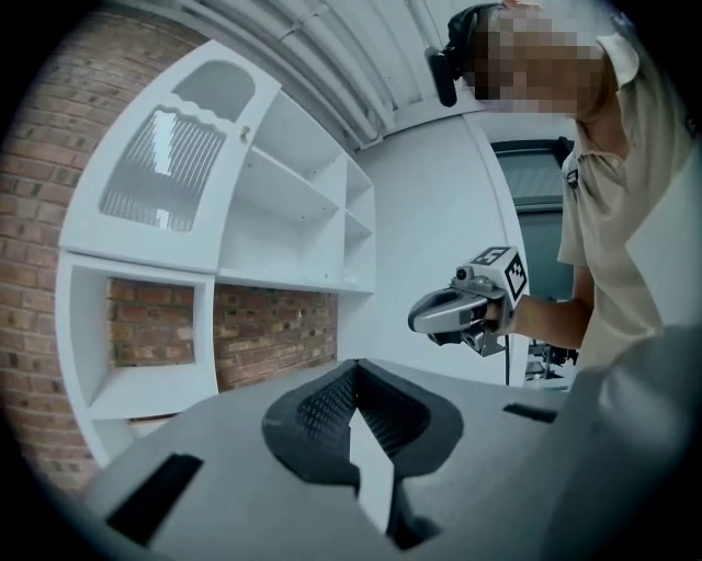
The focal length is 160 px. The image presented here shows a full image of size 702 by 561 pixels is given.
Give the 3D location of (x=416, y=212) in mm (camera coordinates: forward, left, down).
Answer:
(1107, -458, -484)

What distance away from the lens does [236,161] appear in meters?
0.277

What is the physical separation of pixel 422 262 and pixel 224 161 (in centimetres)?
108.8

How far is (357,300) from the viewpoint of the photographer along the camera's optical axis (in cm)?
91.7

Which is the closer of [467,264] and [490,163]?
[467,264]

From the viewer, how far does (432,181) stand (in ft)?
3.492

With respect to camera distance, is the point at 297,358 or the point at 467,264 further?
the point at 297,358

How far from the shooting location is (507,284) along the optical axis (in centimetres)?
17.0

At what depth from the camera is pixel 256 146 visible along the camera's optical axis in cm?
55.3

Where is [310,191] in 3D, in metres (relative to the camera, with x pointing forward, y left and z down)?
(0.529, 0.146, -0.306)

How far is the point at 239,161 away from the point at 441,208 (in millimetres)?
1155

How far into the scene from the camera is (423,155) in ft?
3.664

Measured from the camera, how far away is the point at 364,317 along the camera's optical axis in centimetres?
87.7

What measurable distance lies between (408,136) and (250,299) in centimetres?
179.1

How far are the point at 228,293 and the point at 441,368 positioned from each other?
119.0 centimetres

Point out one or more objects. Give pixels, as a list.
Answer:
- ribbed glass door (165,164)

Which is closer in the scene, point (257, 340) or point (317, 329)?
point (257, 340)

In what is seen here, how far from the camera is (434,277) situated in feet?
3.254
